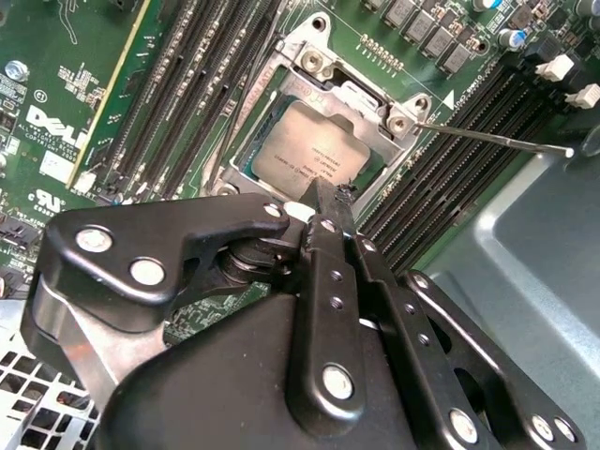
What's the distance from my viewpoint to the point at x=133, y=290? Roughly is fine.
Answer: It's about 6 centimeters away.
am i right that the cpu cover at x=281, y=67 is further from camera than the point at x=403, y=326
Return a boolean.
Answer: true
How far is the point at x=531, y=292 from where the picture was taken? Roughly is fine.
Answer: 15 centimeters or so.
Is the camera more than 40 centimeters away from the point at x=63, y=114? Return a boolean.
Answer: false
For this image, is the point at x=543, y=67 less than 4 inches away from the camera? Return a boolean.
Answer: false
